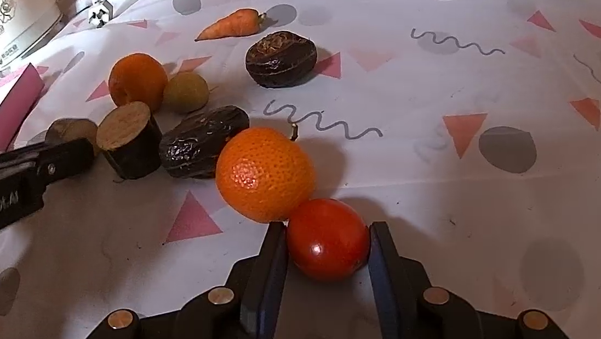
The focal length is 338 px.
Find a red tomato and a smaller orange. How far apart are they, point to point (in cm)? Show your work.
Red tomato: pixel (328, 245), depth ≈ 10.6 cm
Smaller orange: pixel (264, 173), depth ≈ 11.7 cm
Offset in the image plane ≈ 3.2 cm
Depth offset = 11.7 - 10.6 = 1.1 cm
Distance = √(offset in the image plane² + depth offset²) = √(3.2² + 1.1²) = 3.4 cm
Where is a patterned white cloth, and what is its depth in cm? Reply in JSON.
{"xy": [498, 88], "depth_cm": 17.8}
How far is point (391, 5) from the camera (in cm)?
25.3
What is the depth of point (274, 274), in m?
0.091
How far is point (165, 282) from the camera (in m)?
0.118
